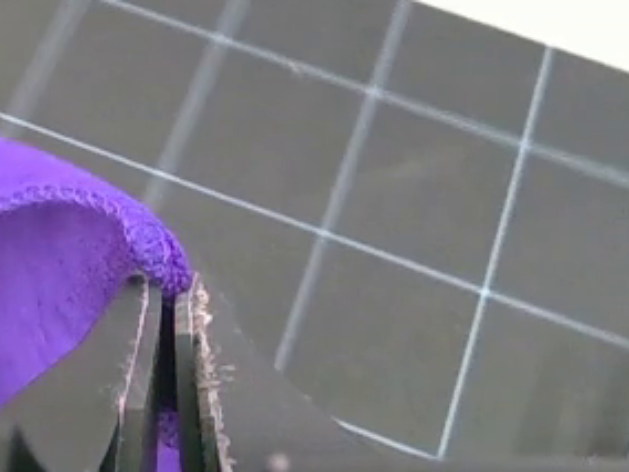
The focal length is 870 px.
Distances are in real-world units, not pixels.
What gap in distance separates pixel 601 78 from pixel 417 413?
270 millimetres

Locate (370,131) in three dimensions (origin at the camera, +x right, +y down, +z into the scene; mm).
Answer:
(36, -69, 584)

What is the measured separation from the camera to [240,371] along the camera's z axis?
0.326 feet

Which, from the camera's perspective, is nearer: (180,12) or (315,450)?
(315,450)

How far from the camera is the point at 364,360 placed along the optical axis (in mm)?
534

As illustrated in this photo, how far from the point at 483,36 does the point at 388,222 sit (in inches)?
6.24

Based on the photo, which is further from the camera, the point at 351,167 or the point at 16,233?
the point at 351,167

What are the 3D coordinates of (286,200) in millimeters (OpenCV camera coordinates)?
(-19, -23, 558)

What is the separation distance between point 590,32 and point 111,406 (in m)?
0.607

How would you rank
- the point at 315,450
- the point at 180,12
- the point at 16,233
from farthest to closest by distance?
the point at 180,12 > the point at 16,233 > the point at 315,450

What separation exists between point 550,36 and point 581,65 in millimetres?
29

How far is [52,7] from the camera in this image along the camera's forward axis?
0.574 metres

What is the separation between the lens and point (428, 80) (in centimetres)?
60.3

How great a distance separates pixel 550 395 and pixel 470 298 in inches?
2.85

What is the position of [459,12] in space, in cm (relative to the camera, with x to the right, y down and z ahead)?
(10.1, -15.8, 62.5)

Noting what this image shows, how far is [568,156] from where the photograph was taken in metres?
0.602

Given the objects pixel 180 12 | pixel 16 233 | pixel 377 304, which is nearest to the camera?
pixel 16 233

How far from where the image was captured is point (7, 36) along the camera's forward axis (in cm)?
56.2

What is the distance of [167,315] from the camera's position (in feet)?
0.436

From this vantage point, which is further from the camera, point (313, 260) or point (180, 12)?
point (180, 12)

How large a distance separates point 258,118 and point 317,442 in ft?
1.651

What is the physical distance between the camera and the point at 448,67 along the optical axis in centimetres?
60.9

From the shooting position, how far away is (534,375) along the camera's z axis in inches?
21.64
